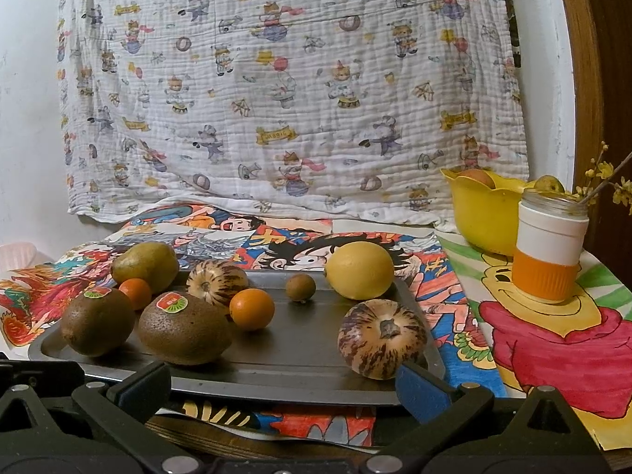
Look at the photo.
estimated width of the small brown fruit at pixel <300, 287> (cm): 2.8
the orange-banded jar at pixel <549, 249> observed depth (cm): 26.7
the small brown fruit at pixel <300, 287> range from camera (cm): 31.8
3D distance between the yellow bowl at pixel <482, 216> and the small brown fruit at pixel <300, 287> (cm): 26.4
